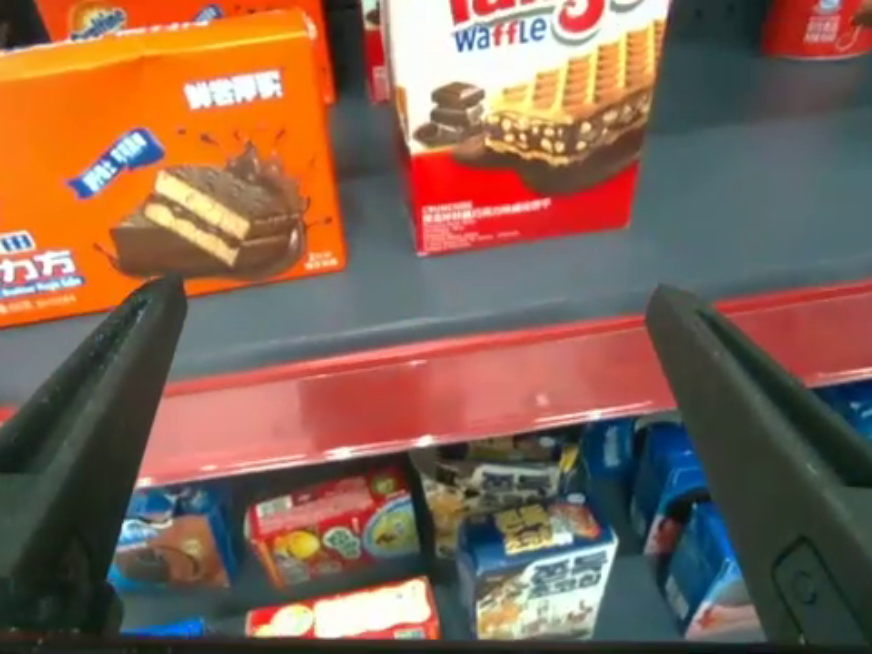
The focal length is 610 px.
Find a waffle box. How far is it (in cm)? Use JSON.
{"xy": [520, 73], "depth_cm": 21.9}
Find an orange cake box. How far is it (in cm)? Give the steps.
Location: (68, 169)
Edge pixels: (51, 45), (95, 310)
Apparent size = sqrt((95 - 51)**2 + (310 - 45)**2) = 269 px
True size ~ 10.3 cm
Distance = focal length * true size / apparent size = 610 * 10.3 / 269 = 23.4 cm
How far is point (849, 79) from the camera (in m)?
0.375
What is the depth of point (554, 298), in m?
0.235
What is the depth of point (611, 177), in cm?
25.2
